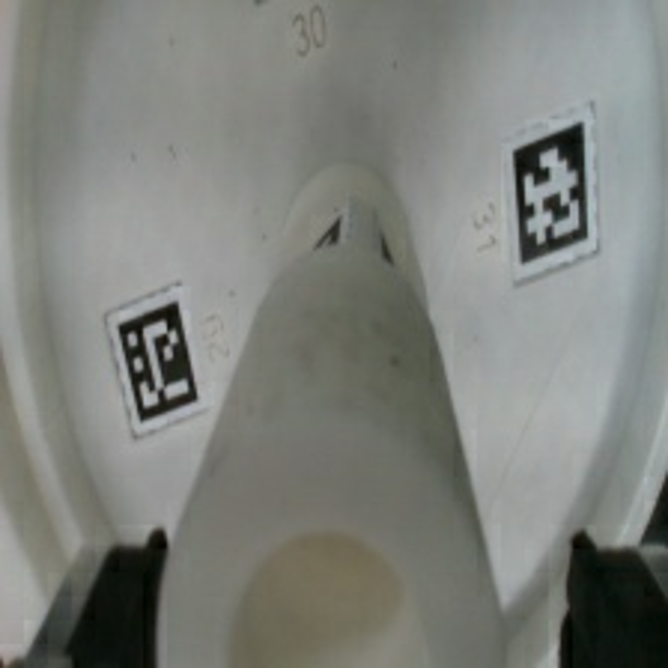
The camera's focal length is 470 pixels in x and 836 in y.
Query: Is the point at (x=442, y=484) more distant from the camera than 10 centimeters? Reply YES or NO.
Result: NO
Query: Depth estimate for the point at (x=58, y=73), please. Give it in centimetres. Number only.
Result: 14
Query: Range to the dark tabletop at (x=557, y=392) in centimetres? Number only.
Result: not visible
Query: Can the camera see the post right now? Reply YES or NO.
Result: YES
